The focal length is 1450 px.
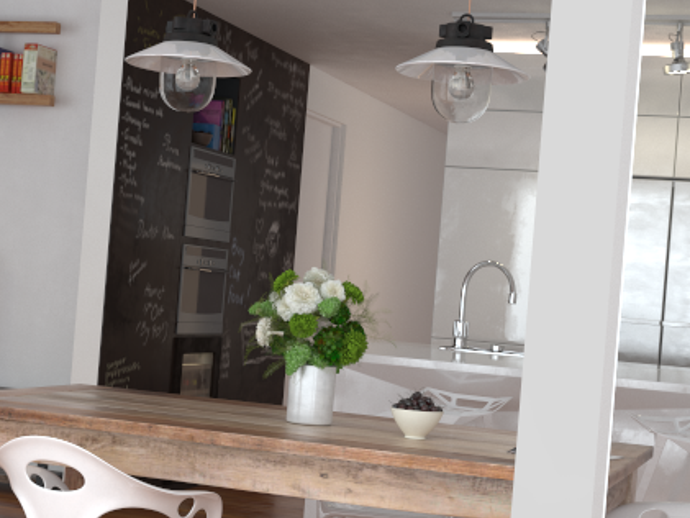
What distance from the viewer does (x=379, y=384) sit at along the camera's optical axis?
19.3 feet

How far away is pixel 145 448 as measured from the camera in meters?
3.81

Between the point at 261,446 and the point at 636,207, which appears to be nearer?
the point at 261,446

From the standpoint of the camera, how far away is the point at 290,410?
4.09m

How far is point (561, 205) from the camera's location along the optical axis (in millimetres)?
1579

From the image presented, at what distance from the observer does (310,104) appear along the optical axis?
913cm

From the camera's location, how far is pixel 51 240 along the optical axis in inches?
291

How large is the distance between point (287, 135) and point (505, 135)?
1.62 m

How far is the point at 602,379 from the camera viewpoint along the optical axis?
1.56m

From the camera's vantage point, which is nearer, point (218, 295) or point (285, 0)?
point (285, 0)

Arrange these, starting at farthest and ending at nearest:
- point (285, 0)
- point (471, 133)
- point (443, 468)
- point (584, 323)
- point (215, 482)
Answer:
point (471, 133), point (285, 0), point (215, 482), point (443, 468), point (584, 323)

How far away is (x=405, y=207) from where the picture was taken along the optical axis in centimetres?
1132

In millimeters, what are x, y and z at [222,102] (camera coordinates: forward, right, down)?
(7888, -667, -848)

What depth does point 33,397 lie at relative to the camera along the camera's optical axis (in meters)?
4.24

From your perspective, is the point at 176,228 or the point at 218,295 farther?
the point at 218,295

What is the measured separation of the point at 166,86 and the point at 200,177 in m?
3.36

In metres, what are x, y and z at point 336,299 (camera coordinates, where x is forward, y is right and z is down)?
(4.05, -0.02, 0.11)

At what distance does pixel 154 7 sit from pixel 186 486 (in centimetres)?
252

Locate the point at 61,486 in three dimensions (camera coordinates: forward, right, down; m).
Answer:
(3.94, -0.77, 0.62)

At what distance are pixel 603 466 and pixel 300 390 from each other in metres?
2.49

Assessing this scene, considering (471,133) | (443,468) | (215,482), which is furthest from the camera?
(471,133)

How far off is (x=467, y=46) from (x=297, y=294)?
0.82m

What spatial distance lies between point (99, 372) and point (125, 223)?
71 centimetres
